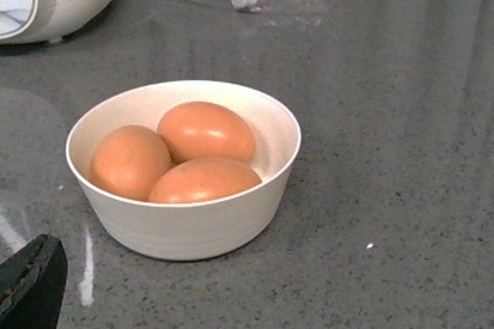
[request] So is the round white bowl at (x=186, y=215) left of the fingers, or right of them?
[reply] The answer is left.
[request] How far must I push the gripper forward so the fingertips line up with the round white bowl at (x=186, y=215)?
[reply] Approximately 11.1 centimetres.
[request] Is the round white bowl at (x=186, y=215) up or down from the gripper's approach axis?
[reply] Go down.
